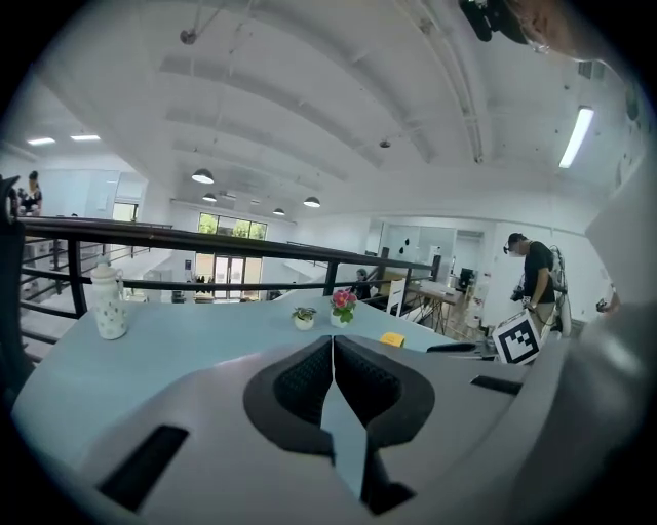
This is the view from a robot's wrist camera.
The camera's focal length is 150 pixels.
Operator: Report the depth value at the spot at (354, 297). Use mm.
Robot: ~541 millimeters
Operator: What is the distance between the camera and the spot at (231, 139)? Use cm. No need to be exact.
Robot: ~302 centimeters
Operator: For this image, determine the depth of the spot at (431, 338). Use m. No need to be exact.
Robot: ~0.54 meters
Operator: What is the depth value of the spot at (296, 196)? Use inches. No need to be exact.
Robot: ~255 inches
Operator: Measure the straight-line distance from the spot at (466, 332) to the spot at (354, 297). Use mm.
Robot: ~3070 millimeters
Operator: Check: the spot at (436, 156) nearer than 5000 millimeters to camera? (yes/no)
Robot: yes
